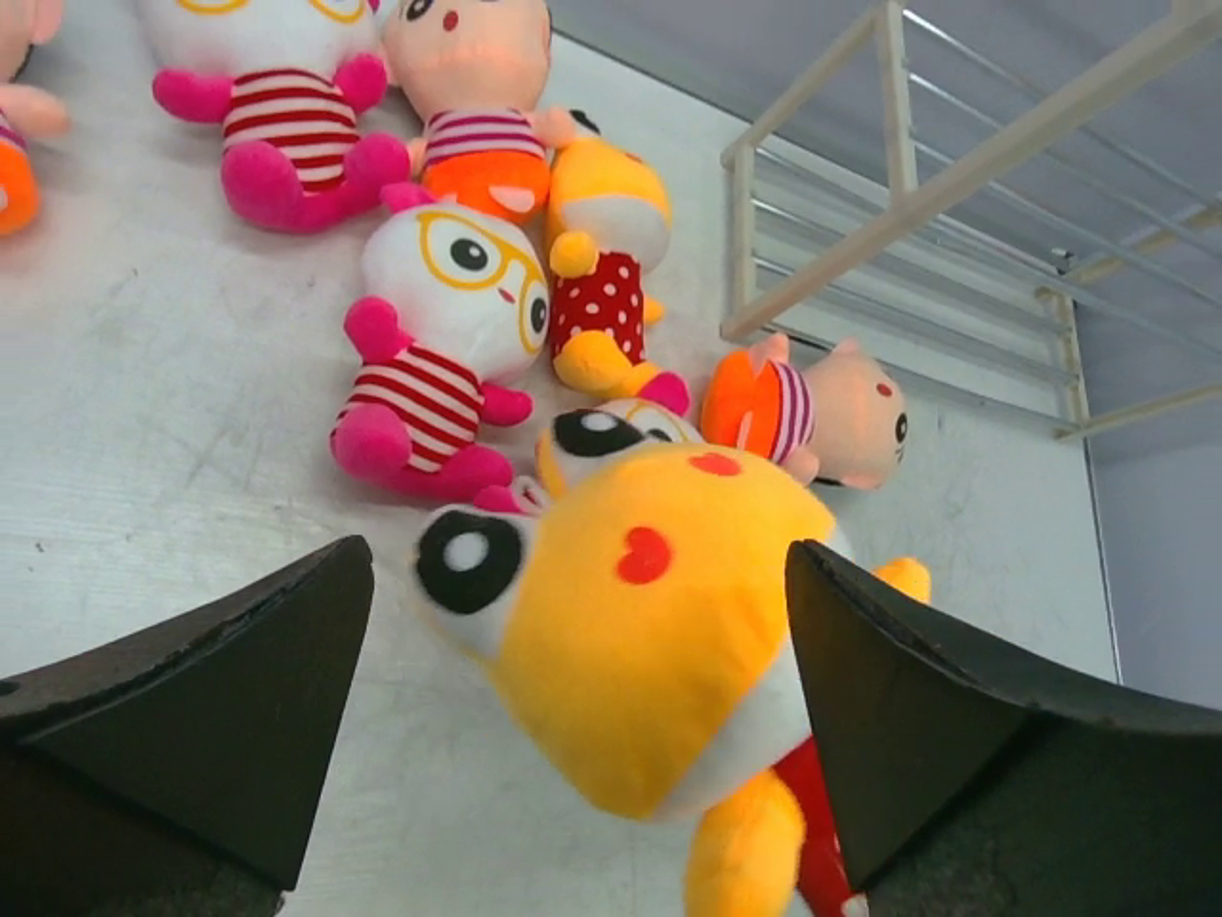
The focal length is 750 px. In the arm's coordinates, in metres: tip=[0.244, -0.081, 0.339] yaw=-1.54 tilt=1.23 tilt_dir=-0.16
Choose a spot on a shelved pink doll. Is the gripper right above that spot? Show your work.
Shelved pink doll: at (277, 71)
Where the gripper would land: (501, 582)
Error right in the image ≈ -0.076 m
Error up in the image ≈ 0.314 m
Image right, in the arm's axes = (cos(yaw), sin(yaw)) = (cos(-1.54), sin(-1.54)) = (0.031, -1.000)
Image up, in the arm's axes = (-sin(yaw), cos(yaw)) = (1.000, 0.031)
Move = error right · image right + error up · image up = -0.076 · (0.031, -1.000) + 0.314 · (1.000, 0.031) = (0.312, 0.086) m
New position = tip + move = (0.244, -0.081) + (0.312, 0.086) = (0.556, 0.005) m
Length of the move = √(0.312² + 0.086²) = 0.324 m
Lined up (within 0.02 m)? 0.324 ≥ 0.02, so no
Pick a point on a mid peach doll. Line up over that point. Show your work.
Mid peach doll: at (468, 62)
Where the gripper would land: (501, 582)
Error right in the image ≈ 0.029 m, after correcting for the viewing angle (in raw pixels, the point is left of the landing spot)
Error up in the image ≈ 0.350 m
Image right, in the arm's axes = (cos(yaw), sin(yaw)) = (cos(-1.54), sin(-1.54)) = (0.031, -1.000)
Image up, in the arm's axes = (-sin(yaw), cos(yaw)) = (1.000, 0.031)
Move = error right · image right + error up · image up = 0.029 · (0.031, -1.000) + 0.350 · (1.000, 0.031) = (0.351, -0.018) m
New position = tip + move = (0.244, -0.081) + (0.351, -0.018) = (0.595, -0.099) m
Length of the move = √(0.351² + (-0.018)²) = 0.351 m
Lined up before the move (within 0.02 m)? 0.351 ≥ 0.02, so no
